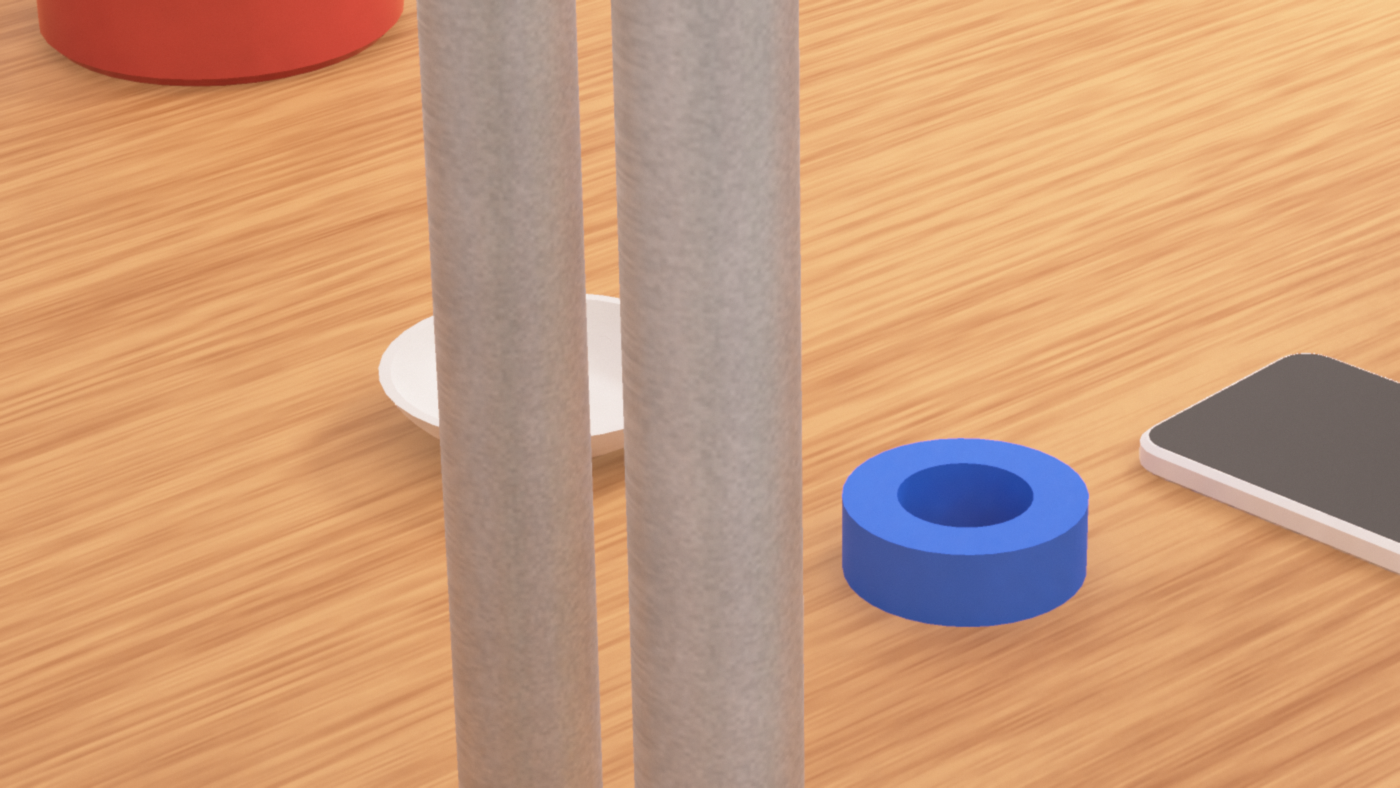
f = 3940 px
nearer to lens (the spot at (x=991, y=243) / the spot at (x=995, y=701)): The spot at (x=995, y=701).
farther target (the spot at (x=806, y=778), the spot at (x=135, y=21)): The spot at (x=135, y=21).
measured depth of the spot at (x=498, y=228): 670mm.
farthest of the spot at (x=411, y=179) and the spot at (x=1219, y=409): The spot at (x=411, y=179).
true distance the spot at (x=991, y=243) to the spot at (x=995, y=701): 245mm.
